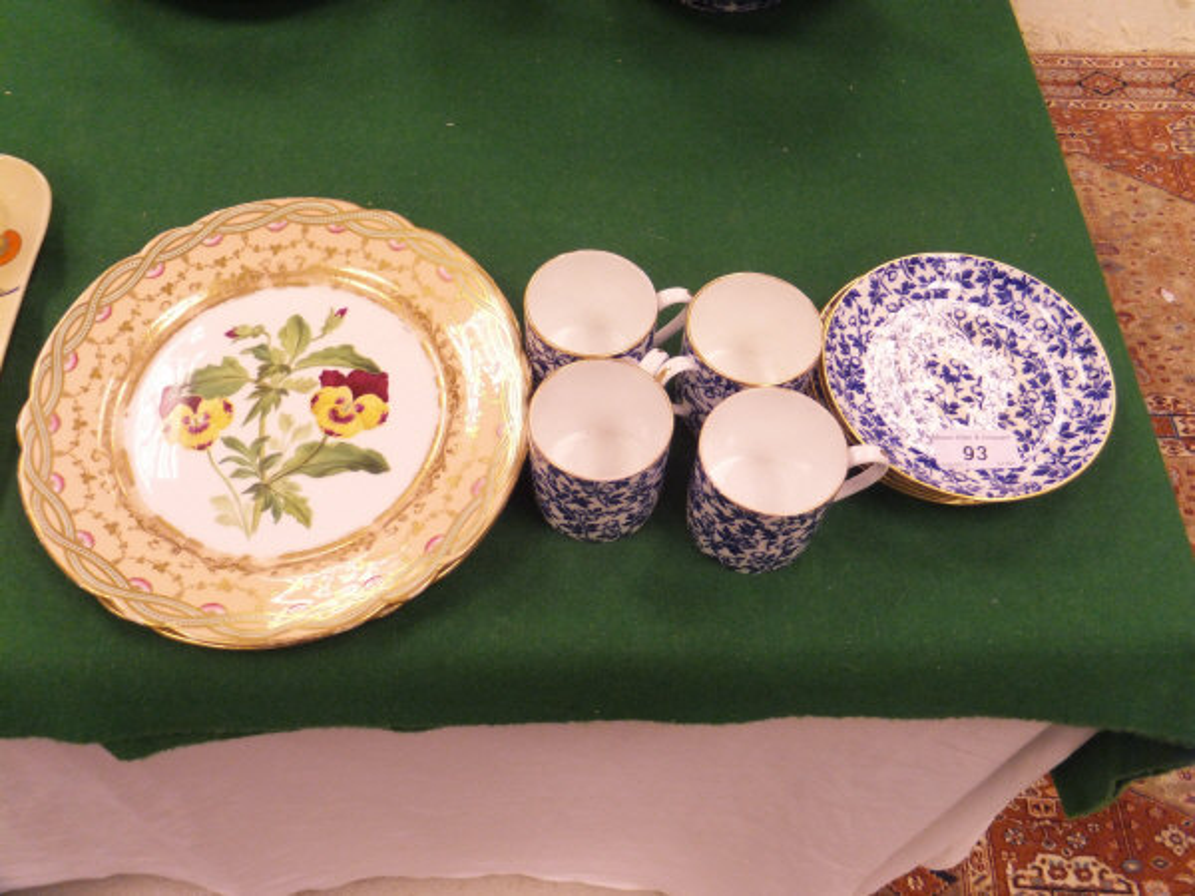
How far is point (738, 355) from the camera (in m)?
0.583
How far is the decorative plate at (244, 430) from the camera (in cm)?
55.3
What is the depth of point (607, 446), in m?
0.532
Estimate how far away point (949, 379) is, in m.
0.599
